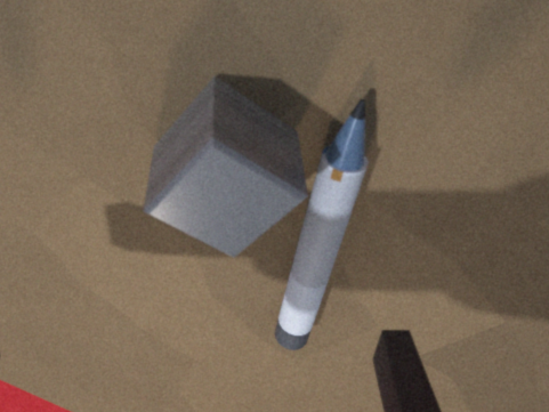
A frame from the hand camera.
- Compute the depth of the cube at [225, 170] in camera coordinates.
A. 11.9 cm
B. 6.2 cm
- A.
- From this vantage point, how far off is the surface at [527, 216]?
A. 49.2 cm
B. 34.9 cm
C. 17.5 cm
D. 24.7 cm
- C.
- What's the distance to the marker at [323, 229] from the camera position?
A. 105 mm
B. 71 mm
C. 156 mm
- C.
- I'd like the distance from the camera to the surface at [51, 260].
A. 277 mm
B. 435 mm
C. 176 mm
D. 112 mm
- C.
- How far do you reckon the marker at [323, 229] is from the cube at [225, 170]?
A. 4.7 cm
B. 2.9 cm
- A.
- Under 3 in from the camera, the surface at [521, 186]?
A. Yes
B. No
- B.
